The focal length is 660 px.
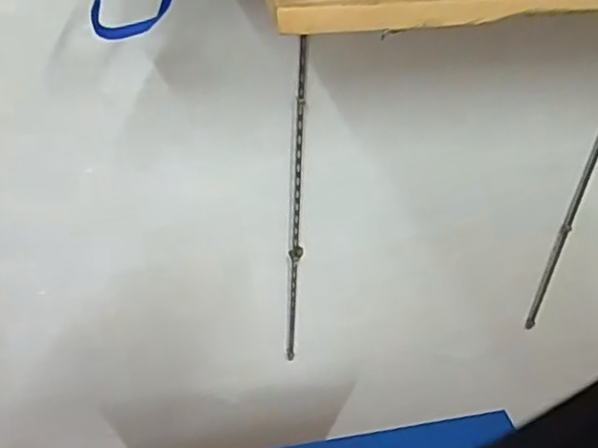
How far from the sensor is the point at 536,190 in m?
1.217

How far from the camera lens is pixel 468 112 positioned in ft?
3.936

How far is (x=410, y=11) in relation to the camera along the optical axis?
0.543m

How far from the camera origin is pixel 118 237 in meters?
1.079

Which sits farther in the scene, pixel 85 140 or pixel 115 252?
pixel 115 252

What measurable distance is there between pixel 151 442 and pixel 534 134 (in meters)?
1.014

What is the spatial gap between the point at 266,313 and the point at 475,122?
0.519 m

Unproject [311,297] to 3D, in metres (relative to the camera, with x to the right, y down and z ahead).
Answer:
(0.027, 0.159, 1.420)

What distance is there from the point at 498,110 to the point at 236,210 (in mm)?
495

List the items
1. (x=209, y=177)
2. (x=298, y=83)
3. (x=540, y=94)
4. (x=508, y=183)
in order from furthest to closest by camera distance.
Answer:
1. (x=508, y=183)
2. (x=540, y=94)
3. (x=209, y=177)
4. (x=298, y=83)

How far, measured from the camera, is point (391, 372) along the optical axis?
4.869ft

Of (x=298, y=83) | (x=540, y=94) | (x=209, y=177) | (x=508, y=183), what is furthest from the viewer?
(x=508, y=183)

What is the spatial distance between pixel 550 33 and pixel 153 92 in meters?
0.617

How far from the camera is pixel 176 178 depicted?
3.281 feet

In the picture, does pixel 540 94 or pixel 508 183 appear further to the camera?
pixel 508 183

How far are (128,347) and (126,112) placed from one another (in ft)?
1.827

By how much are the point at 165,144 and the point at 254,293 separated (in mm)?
369

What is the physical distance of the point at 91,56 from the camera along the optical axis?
84.2cm

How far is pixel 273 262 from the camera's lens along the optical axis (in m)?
1.142

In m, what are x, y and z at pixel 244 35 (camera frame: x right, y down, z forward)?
(-0.072, -0.246, 0.862)

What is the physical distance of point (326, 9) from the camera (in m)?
0.531

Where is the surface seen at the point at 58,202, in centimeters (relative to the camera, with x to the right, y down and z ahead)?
(-37.1, -3.4, 99.9)

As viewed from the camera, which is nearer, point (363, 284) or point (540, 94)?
point (540, 94)
